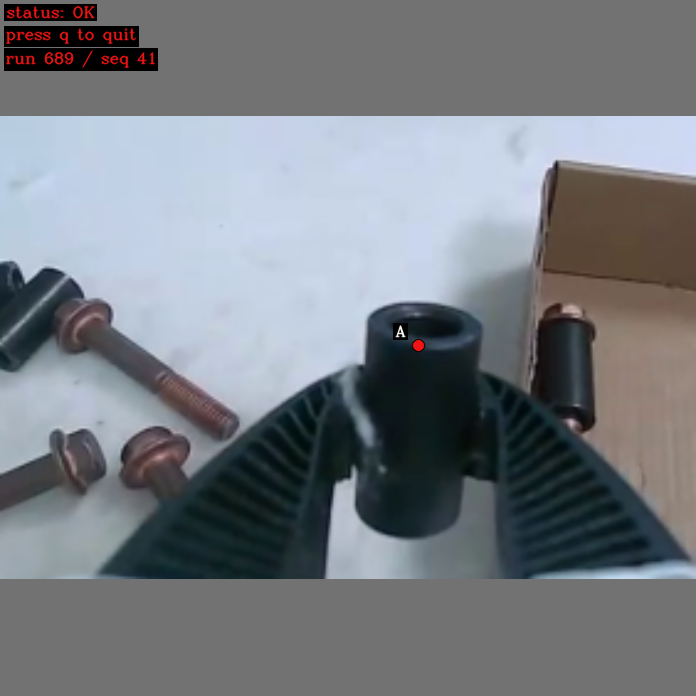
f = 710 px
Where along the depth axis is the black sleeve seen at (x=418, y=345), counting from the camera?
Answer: Estimated at 11.3 centimeters.
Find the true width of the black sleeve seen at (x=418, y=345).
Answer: Maybe 2.2 centimeters.
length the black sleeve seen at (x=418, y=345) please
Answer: around 4.1 centimeters
